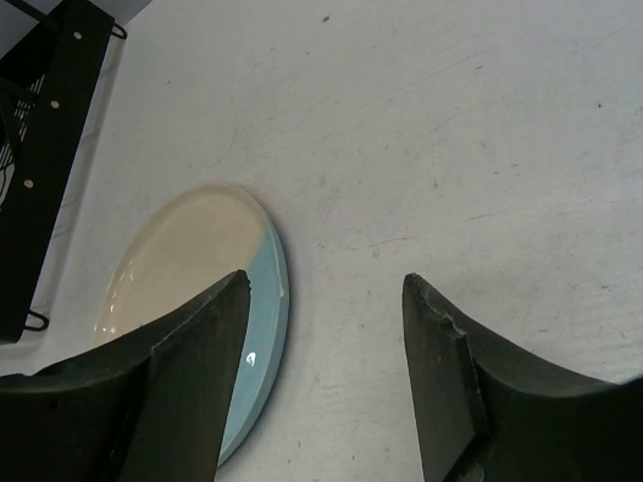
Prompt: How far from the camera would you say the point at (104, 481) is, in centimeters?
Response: Roughly 6.7 cm from the viewpoint.

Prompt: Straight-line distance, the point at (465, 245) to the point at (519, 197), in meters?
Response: The distance is about 0.033 m.

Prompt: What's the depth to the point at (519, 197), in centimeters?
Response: Roughly 21.4 cm.

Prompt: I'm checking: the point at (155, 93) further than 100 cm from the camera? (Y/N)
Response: N

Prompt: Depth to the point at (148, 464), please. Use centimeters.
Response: Roughly 7.7 cm from the viewpoint.

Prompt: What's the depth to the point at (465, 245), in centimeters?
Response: Depth: 22.4 cm.

